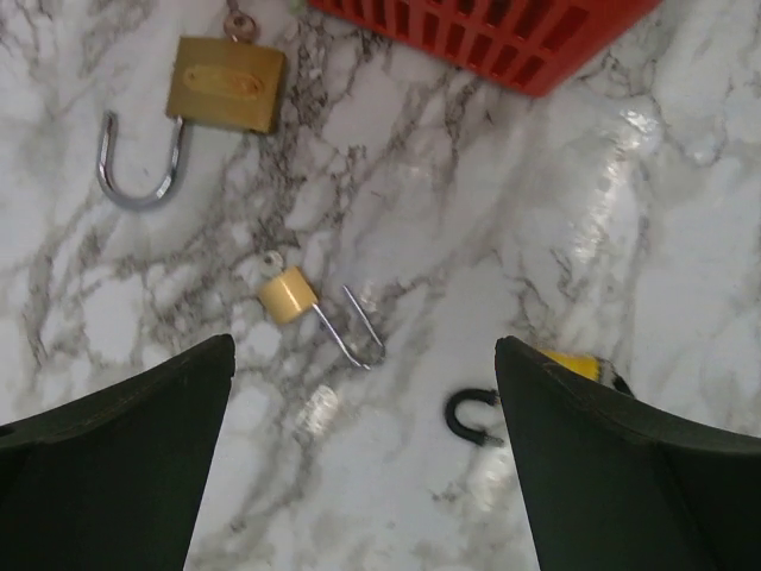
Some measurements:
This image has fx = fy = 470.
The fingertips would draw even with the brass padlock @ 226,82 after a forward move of 19.7 cm.
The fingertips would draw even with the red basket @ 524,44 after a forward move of 15.1 cm.
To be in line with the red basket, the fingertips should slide 7.4 cm to the right.
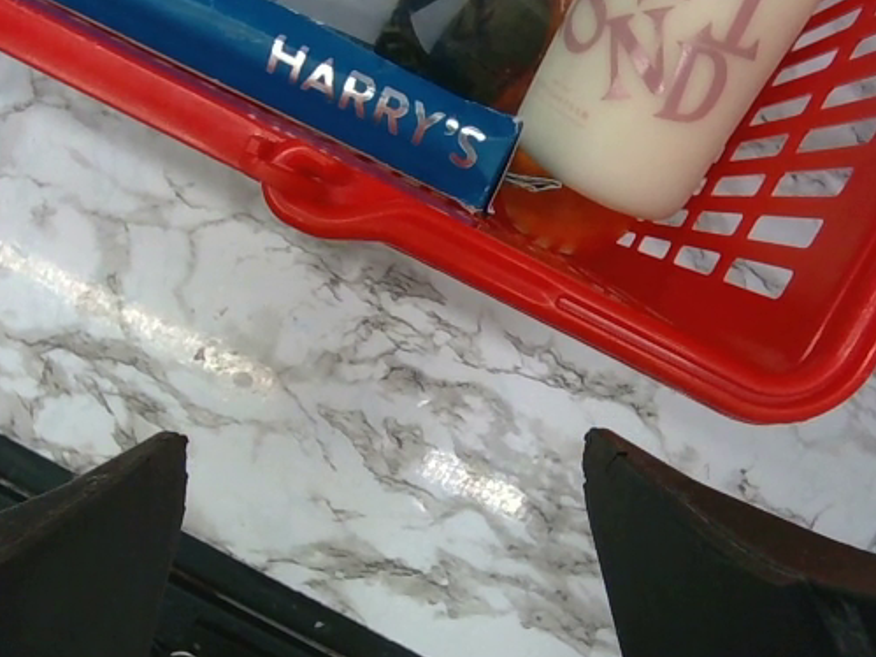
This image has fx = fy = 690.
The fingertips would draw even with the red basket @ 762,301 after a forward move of 5.9 cm.
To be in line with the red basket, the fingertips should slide 11.0 cm to the right.
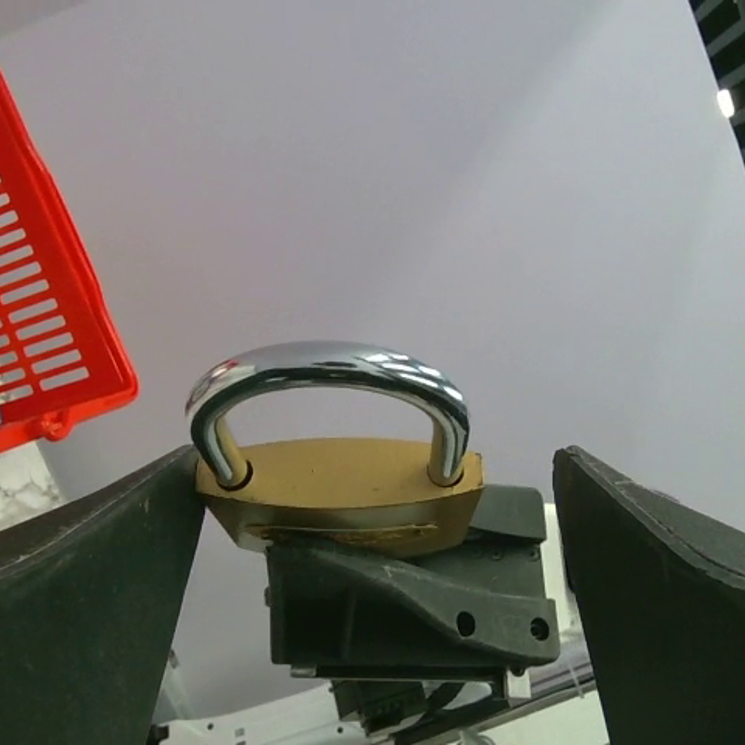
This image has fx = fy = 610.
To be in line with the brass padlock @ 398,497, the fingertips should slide 0.5 cm to the right.
